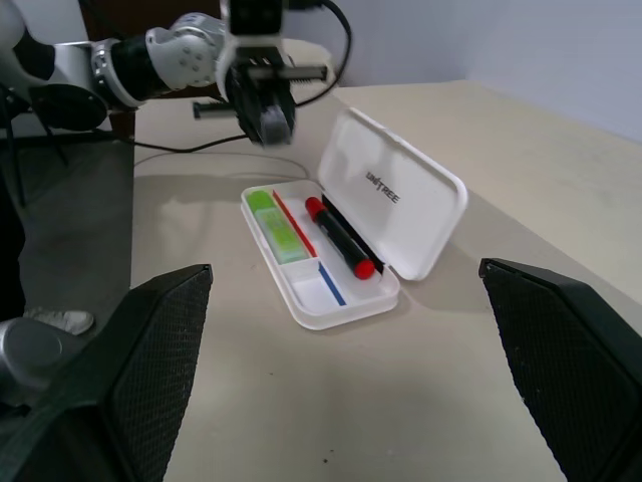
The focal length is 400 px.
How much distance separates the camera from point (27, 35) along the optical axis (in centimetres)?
33.7

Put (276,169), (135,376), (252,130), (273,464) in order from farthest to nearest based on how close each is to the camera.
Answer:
(276,169), (252,130), (273,464), (135,376)

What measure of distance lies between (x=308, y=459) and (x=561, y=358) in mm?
163

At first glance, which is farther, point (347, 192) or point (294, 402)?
point (347, 192)

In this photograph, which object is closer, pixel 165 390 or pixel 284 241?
pixel 165 390

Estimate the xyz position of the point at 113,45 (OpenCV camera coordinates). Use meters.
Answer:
(-0.191, -0.185, 0.369)

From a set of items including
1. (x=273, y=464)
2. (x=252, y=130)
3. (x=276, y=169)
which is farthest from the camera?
(x=276, y=169)

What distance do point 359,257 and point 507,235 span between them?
16.4cm

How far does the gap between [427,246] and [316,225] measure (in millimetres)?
121

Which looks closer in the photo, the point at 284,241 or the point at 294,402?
the point at 294,402

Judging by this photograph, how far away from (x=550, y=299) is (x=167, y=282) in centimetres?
7.5

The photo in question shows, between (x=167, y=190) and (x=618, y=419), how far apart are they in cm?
44.5

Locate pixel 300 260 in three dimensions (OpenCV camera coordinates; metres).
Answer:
(-0.012, 0.015, 0.314)

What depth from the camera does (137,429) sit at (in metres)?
0.060

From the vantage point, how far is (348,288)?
0.308 meters

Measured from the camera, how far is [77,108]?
0.369m

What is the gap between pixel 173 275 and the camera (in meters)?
0.087

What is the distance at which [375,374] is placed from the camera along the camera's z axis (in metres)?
0.241

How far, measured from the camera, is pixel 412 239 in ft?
1.016

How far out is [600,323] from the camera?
6.5cm

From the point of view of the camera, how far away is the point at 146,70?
0.368m

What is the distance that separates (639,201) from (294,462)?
492 millimetres

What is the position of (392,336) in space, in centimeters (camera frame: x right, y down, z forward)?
(5.2, 6.5, 26.8)
